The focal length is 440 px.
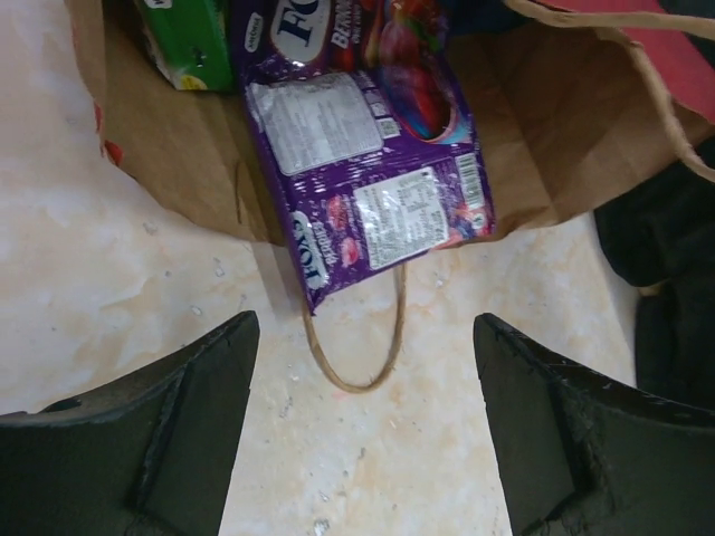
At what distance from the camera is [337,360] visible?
0.836ft

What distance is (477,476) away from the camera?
28.9 cm

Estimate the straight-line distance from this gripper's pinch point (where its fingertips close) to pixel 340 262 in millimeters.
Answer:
99

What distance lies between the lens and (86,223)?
20.2cm

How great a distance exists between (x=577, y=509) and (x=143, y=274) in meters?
0.20

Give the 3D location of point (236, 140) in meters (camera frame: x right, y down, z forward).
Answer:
(-0.074, -0.075, 0.252)

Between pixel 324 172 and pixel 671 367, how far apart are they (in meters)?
0.40

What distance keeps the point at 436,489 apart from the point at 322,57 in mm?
271

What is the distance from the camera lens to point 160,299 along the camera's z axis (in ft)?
0.69

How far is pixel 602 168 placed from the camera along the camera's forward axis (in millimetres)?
276

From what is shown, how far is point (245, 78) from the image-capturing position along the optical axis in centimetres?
23.6

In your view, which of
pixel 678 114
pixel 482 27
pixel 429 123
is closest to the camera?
pixel 678 114

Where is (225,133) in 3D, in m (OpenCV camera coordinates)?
(-0.079, -0.078, 0.250)

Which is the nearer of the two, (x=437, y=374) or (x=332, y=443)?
(x=332, y=443)

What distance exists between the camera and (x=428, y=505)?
263 mm

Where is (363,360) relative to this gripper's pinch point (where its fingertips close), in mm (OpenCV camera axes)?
(-1, 36, 115)

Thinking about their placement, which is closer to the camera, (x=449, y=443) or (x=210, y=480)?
(x=210, y=480)

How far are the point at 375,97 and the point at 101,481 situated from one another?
242 mm

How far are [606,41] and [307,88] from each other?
0.18 meters

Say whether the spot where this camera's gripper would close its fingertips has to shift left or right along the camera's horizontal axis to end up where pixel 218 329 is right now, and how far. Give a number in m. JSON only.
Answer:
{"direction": "left", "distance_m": 0.043}

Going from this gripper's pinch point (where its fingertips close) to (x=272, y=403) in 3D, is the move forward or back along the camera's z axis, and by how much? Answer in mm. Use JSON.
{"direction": "forward", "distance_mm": 78}

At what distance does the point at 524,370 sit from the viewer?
10.1cm

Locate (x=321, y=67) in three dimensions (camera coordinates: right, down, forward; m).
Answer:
(-0.025, -0.119, 0.256)

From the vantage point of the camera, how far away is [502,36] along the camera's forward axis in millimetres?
341

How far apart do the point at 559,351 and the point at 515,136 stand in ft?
0.60

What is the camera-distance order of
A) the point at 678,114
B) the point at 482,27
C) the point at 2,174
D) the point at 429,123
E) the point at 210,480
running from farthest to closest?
the point at 482,27, the point at 429,123, the point at 678,114, the point at 2,174, the point at 210,480
